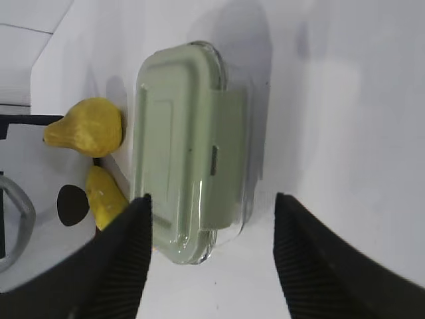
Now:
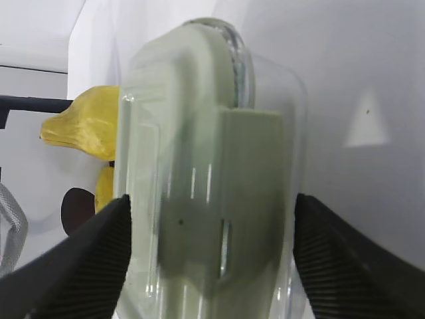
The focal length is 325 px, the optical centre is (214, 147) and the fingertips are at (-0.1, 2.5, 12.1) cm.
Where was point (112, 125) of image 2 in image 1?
[103, 125]
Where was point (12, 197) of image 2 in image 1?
[21, 189]
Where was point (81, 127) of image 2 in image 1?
[78, 129]
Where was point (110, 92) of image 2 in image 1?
[100, 101]
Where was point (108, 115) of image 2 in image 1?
[99, 119]
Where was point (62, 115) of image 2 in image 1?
[61, 121]
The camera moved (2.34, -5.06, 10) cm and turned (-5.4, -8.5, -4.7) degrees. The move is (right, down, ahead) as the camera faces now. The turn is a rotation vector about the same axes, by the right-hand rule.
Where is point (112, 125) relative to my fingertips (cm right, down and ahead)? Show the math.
Match in image 1: (103, 125)
Lens distortion: small
With the camera's turn undone = (103, 125) rotated by (5.4, 8.5, 4.7) degrees = (157, 88)
Disparity in x = 157 - 112 = 45 px
Pixels from centre = 157 - 214 = -57 px
Depth = (focal length * move right - pixels from centre * move ahead) / disparity = (325 * 2.34 - (-57) * 10) / 45 = (760.5 - (-570)) / 45 = 1330.5 / 45 = 29.6 cm
Right of the camera = (x - centre x) * depth / focal length = (112 - 214) * 29.6 / 325 = -9.3 cm
Down from the camera = (y - centre y) * depth / focal length = (125 - 147) * 29.6 / 325 = -2.0 cm
Offset = (right, down, depth) - fingertips = (-9.3, -2.0, 29.6) - (-0.1, 2.5, 12.1) = (-9.2, -4.5, 17.5) cm
Is that point where the fingertips would close? no
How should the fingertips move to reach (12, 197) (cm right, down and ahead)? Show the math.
Match in image 1: (21, 189)
Lens distortion: small
With the camera's turn undone = (21, 189) rotated by (5.4, 8.5, 4.7) degrees = (81, 143)
Disparity in x = 81 - 12 = 69 px
Pixels from centre = 81 - 214 = -133 px
Depth = (focal length * move right - pixels from centre * move ahead) / disparity = (325 * 2.34 - (-133) * 10) / 69 = (760.5 - (-1330)) / 69 = 2090.5 / 69 = 30.3 cm
Right of the camera ~ -18.6 cm
Down from the camera ~ 4.6 cm
Offset = (right, down, depth) - fingertips = (-18.6, 4.6, 30.3) - (-0.1, 2.5, 12.1) = (-18.5, 2.1, 18.2) cm
Is that point where the fingertips would close? no
